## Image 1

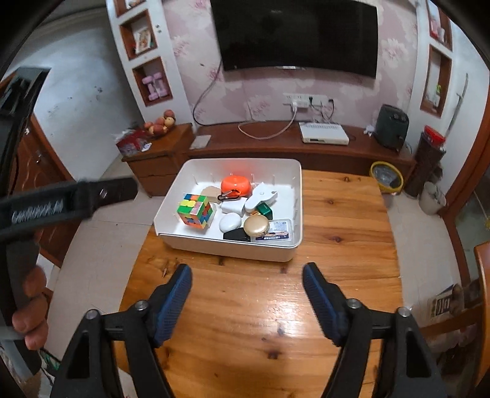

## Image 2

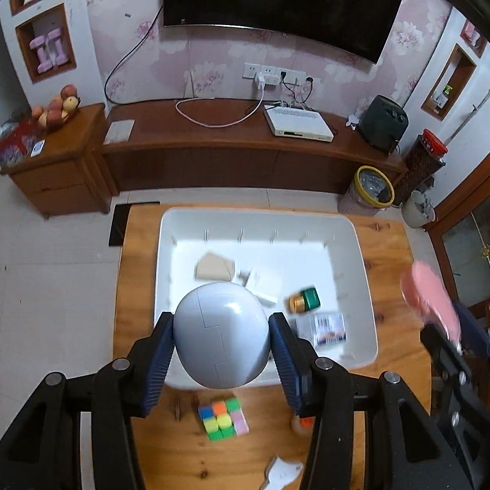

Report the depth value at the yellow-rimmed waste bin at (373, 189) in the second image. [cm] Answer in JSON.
{"result_cm": 104.8}
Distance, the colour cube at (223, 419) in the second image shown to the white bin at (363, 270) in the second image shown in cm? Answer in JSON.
{"result_cm": 29.8}
